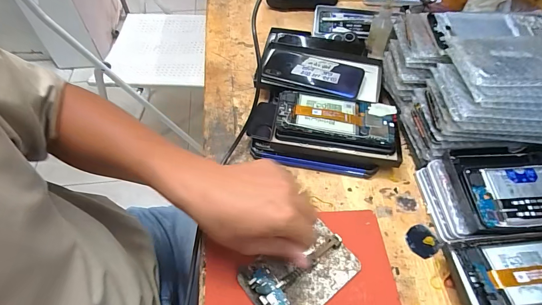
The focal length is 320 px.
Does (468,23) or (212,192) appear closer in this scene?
(212,192)

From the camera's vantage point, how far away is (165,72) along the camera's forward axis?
94.5 centimetres

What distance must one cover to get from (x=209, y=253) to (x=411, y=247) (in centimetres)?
23.5

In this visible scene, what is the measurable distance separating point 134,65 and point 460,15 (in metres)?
0.851

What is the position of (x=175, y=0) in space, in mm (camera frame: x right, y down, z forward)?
(-563, -898, 1892)

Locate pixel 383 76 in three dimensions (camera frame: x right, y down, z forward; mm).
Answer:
(180, -121, 513)

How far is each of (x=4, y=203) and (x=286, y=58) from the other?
412 millimetres

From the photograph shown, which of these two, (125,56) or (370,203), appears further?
(125,56)

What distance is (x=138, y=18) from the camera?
1092 mm

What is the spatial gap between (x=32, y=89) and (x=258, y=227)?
0.254 meters

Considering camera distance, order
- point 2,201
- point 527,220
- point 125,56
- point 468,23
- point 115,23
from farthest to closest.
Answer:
1. point 115,23
2. point 125,56
3. point 468,23
4. point 527,220
5. point 2,201

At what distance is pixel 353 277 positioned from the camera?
34.8cm

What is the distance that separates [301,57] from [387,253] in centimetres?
32.4

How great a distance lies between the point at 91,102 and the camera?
0.363 m

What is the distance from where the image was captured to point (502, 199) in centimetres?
35.6

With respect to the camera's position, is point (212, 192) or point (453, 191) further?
point (453, 191)

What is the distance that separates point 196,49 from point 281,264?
0.846 meters

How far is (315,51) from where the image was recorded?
21.07 inches

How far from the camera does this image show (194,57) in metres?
1.002

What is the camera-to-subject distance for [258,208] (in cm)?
29.1

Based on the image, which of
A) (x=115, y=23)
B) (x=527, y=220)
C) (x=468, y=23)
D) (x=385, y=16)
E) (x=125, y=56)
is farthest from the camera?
(x=115, y=23)

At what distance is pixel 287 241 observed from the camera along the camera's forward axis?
310 mm

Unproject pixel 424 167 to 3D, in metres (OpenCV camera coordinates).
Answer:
(0.203, 0.019, 0.425)
